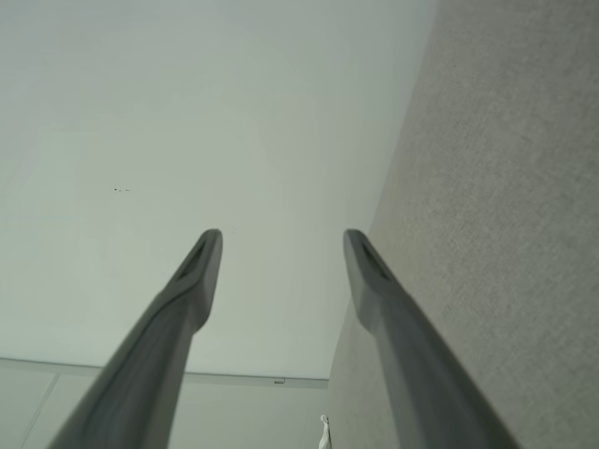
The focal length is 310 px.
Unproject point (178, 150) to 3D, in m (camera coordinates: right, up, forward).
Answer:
(-0.246, 0.150, 0.598)

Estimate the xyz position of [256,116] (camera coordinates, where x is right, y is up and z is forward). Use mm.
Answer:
(-80, 203, 562)

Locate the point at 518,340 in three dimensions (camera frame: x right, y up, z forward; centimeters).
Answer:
(12.3, -6.6, 17.6)

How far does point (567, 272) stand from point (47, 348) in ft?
4.552

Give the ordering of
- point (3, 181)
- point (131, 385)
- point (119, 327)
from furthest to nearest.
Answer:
point (119, 327) > point (3, 181) > point (131, 385)

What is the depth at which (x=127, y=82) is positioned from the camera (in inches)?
20.51

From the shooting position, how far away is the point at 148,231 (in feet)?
2.331

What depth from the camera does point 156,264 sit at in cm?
77.4

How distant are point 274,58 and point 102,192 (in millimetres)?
469

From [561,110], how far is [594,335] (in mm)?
110

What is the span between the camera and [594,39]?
141 mm

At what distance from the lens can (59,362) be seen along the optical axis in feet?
3.422

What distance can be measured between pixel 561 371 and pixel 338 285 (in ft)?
2.218

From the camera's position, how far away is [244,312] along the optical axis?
34.95 inches

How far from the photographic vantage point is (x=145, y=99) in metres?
0.538

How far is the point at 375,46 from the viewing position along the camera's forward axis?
0.497 meters

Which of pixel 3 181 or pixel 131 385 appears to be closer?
pixel 131 385

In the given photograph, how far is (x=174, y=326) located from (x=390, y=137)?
23.00 inches

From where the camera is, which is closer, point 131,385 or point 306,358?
point 131,385

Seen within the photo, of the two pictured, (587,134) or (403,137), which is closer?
(587,134)

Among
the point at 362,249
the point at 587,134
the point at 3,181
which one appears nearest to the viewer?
the point at 362,249

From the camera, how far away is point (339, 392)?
1.877 ft

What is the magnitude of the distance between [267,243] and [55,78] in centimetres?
53.2
